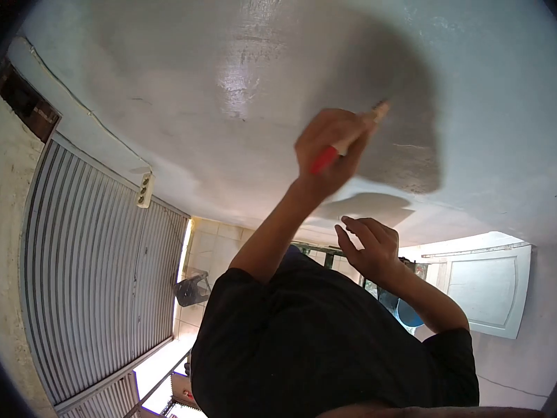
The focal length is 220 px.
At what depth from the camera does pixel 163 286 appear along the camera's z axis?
2.01 metres

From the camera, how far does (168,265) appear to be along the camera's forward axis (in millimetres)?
2127

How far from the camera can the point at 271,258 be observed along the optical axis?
0.35 meters

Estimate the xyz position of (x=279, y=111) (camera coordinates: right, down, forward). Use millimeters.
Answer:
(0, -196, 398)

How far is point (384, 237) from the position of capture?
0.29 metres

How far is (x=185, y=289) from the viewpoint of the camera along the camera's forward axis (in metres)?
1.97

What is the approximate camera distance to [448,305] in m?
0.29

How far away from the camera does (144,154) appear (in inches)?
29.49

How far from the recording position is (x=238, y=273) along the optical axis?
14.63 inches

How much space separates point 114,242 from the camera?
121.9 cm

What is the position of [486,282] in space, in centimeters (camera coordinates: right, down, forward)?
(184.5, 66.4, 113.0)

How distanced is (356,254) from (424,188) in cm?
42.1

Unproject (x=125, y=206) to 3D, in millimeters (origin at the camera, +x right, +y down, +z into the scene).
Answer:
(-1149, -21, 1311)
